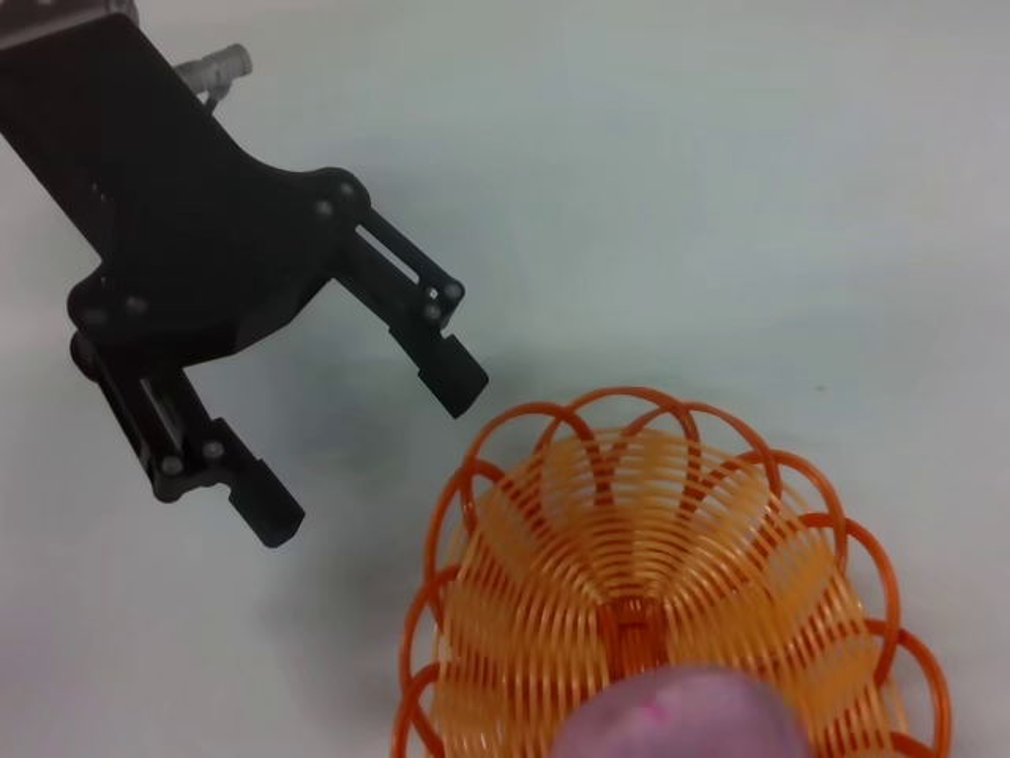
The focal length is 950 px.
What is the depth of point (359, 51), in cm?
47.9
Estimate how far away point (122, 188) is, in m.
0.24
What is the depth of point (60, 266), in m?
0.39
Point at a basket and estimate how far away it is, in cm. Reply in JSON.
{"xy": [636, 548], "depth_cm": 28.2}
